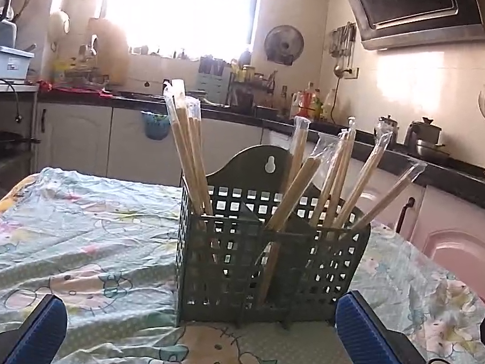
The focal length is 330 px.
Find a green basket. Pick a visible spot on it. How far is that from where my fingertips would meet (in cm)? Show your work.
Where the fingertips would meet: at (196, 296), depth ~ 13.1 cm
Green basket: at (222, 249), depth ~ 27.5 cm
Forward = object depth - fingertip depth = 27.5 - 13.1 = 14.4 cm
Right of the fingertips ~ 2.2 cm
Down from the fingertips ~ -0.2 cm
Distance = sqrt(forward**2 + right**2 + down**2) = sqrt(14.4**2 + 2.2**2 + (-0.2)**2) = 14.6 cm
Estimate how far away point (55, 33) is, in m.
1.756
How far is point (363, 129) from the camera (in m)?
1.696
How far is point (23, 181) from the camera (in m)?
0.618
